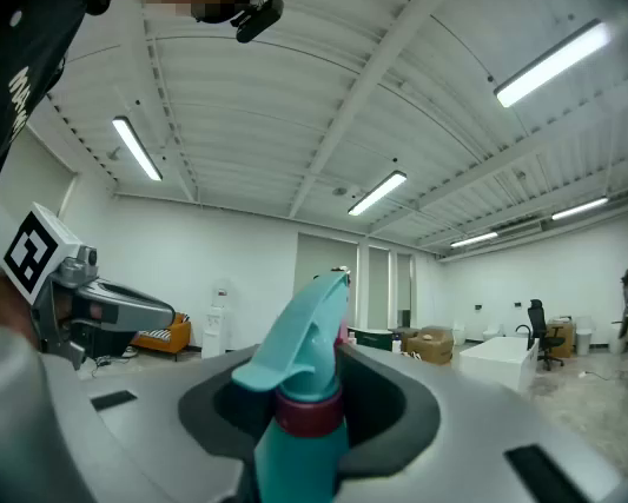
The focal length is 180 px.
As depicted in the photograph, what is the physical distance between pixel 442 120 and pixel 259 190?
2.765m

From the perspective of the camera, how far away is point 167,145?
1667mm

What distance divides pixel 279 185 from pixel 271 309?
219.5 cm

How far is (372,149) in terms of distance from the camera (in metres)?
1.916

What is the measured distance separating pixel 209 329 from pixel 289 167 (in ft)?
8.889

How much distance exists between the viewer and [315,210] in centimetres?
356.7

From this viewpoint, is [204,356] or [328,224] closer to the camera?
[204,356]

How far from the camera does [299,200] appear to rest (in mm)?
2902

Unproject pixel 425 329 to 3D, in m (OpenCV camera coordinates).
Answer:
(2.307, 1.585, 3.110)

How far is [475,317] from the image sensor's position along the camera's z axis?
3.536 m

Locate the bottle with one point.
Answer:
(291,457)

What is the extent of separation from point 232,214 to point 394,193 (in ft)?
9.841

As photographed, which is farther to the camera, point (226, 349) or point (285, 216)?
point (285, 216)

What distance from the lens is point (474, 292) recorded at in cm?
369.8

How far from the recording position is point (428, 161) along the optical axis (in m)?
1.945

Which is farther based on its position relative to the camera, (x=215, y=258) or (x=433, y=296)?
(x=433, y=296)

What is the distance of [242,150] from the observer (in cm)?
203.9

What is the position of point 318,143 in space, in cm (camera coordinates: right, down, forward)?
(5.5, -127.8, 192.1)
